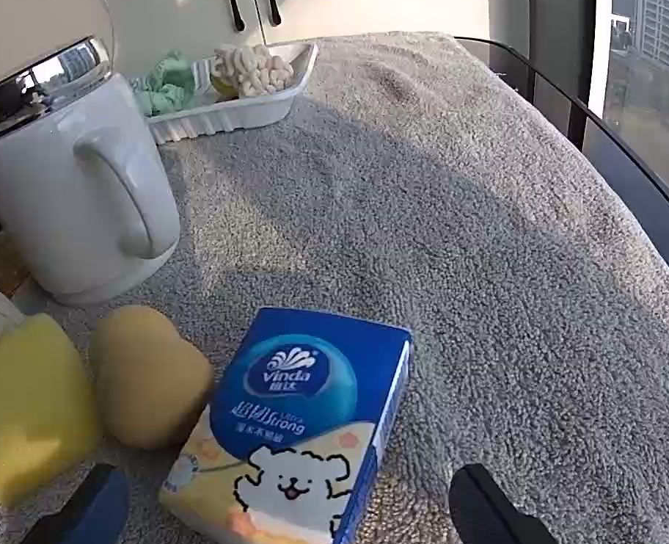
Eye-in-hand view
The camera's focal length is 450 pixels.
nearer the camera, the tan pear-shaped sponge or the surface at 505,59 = The tan pear-shaped sponge
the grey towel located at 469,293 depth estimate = 18.4 centimeters
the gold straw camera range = No gold straw in this image
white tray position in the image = 244,112
